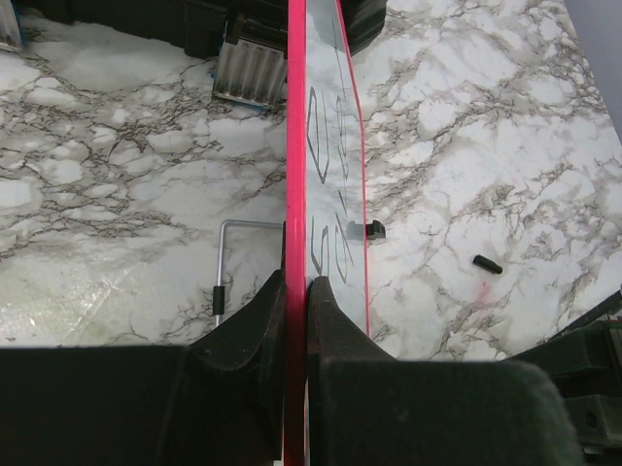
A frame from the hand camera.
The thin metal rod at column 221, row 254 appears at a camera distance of 14.1 inches.
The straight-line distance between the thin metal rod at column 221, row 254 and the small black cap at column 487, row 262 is 12.9 inches.
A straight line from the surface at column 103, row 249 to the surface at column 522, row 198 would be 20.6 inches long.
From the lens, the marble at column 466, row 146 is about 20.0 inches away.
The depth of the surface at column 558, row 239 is 21.6 inches.
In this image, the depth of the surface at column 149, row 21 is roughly 13.4 inches.
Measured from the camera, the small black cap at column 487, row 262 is 18.8 inches away.
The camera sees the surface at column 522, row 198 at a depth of 21.0 inches.
